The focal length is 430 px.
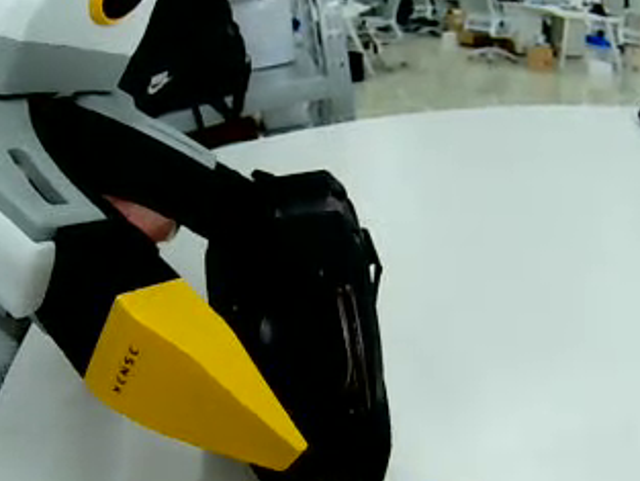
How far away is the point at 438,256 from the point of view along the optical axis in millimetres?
240

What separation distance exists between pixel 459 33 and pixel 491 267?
15.546ft

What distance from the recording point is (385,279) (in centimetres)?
23.1

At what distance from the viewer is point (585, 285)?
7.84 inches

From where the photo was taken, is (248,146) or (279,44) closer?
(248,146)

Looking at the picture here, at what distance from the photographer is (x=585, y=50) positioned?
3447mm

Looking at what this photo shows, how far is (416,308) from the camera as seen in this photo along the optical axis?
0.208 metres

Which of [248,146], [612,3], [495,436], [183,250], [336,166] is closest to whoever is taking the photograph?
[495,436]

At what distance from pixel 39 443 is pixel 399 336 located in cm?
18.5

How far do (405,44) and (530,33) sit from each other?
4.433 ft

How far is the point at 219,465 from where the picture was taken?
0.149m

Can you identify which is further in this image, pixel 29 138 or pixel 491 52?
pixel 491 52

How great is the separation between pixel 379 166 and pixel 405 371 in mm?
216

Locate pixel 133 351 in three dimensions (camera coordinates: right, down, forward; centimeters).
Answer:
(-3.7, 2.1, 7.9)

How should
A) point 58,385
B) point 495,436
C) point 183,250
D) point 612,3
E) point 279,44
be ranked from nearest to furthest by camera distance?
point 495,436, point 58,385, point 183,250, point 279,44, point 612,3

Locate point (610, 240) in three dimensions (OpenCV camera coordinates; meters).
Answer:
(0.180, -0.004, 0.226)

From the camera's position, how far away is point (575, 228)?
243mm

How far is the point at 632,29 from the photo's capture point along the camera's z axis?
3.457 metres

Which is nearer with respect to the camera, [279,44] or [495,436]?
[495,436]

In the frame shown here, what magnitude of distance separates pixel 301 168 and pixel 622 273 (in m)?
0.272

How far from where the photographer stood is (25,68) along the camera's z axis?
94 millimetres

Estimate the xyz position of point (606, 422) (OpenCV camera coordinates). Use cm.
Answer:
(11.3, 6.9, 13.2)

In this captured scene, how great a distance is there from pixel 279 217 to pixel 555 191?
241 mm
